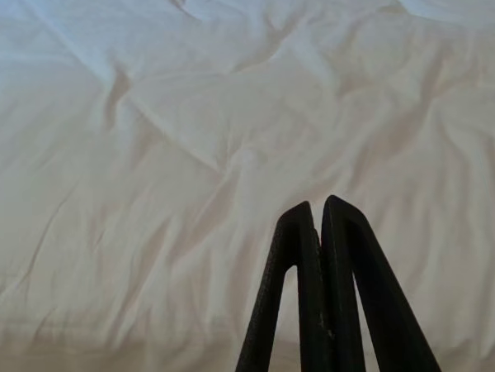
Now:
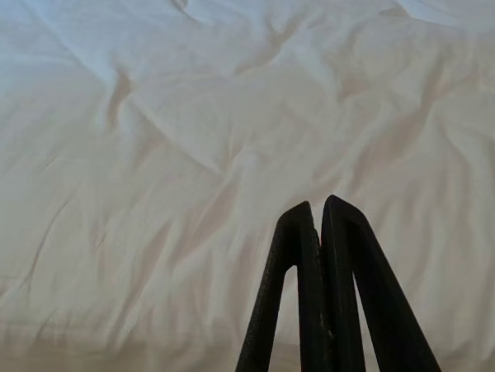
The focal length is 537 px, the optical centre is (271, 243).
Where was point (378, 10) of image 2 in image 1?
[377, 6]
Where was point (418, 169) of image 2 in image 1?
[417, 166]
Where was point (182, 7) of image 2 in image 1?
[181, 4]
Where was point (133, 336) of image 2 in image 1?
[131, 334]
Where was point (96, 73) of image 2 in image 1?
[95, 70]
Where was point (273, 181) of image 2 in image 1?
[272, 179]
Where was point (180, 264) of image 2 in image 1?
[178, 262]
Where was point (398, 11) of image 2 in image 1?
[397, 8]
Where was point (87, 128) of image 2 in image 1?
[85, 126]
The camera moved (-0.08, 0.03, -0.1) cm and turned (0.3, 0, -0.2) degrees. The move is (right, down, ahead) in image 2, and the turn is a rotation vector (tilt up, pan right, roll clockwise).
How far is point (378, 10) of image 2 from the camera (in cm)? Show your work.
Match in image 1: (377, 6)
Lens distortion: small
With the camera's turn undone = (377, 6) rotated by (-0.3, 0, 0.2) degrees = (378, 10)
Parallax in x = 378 - 378 = 0 px, too small to triangulate
Estimated depth ≈ 68.2 cm
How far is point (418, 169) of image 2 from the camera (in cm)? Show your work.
Match in image 1: (417, 166)
Lens distortion: small
With the camera's turn undone = (417, 166) rotated by (-0.3, 0, 0.2) degrees = (417, 169)
Parallax in x = 417 - 418 = -1 px, too small to triangulate
Estimated depth ≈ 43.2 cm
